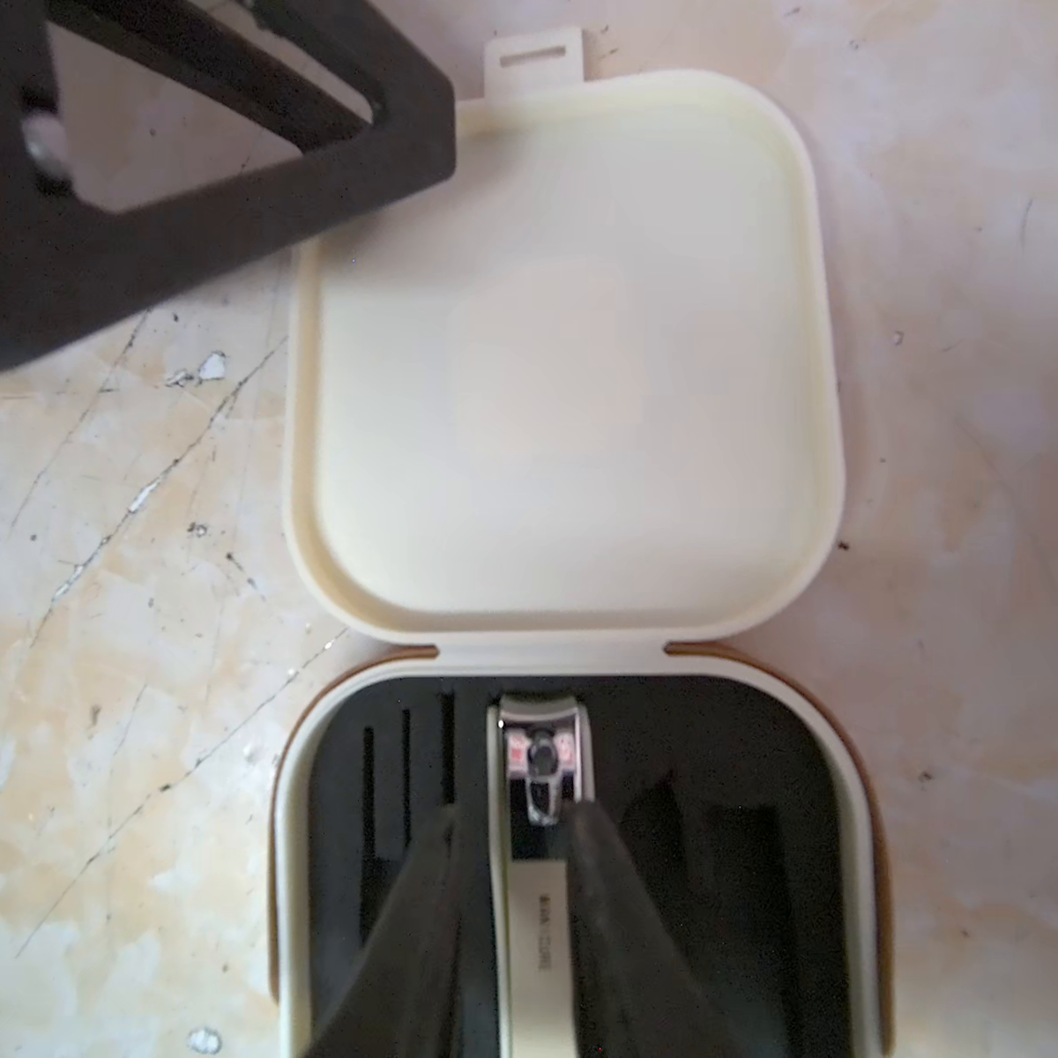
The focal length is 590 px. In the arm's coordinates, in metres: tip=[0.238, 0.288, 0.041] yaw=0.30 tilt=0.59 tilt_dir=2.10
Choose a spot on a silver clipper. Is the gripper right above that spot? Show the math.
Silver clipper: pixel (541, 756)
Spot straight below the gripper: (523, 813)
Error right in the image: about 0.004 m
Error up in the image: about 0.010 m
Image right, in the arm's axes = (cos(yaw), sin(yaw)) = (cos(0.30), sin(0.30)) = (0.955, 0.296)
Image up, in the arm's axes = (-sin(yaw), cos(yaw)) = (-0.296, 0.955)
Move = error right * image right + error up * image up = 0.004 * (0.955, 0.296) + 0.010 * (-0.296, 0.955) = (0.001, 0.011) m
New position = tip + move = (0.238, 0.288) + (0.001, 0.011) = (0.239, 0.299) m
Length of the move = sqrt(0.001^2 + 0.011^2) = 0.011 m
Lined up (within 0.02 m)? 0.011 < 0.02, so yes
